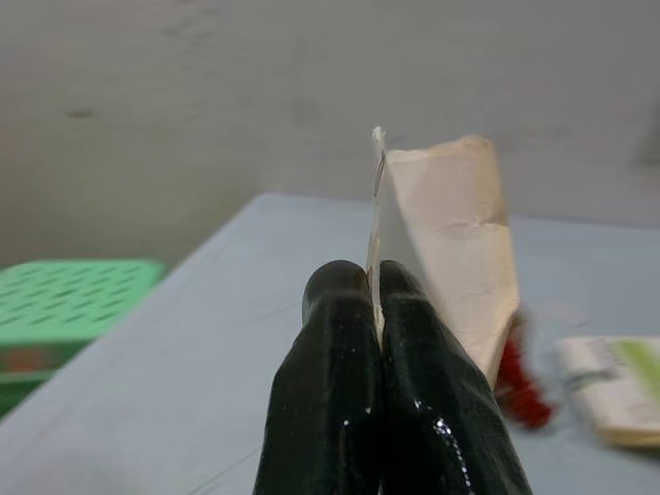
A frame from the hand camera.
the cream paper scrap at pixel (455,237) depth value (cm): 13
Euclidean point (548,378)–the cream paper scrap at pixel (455,237) (cm): 21
line length point (640,165) to point (314,151) (cm): 65
depth reading for point (548,378) (cm): 28
